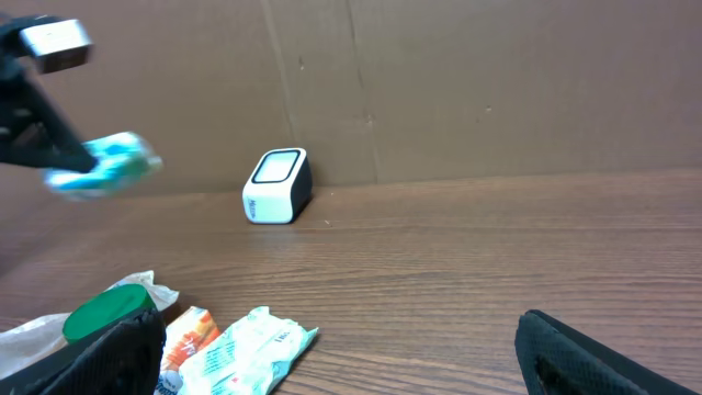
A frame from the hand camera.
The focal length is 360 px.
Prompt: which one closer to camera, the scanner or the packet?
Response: Depth-wise, of the scanner and the packet, the nearer is the packet.

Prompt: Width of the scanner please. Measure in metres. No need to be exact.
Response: The scanner has a width of 0.11 m.

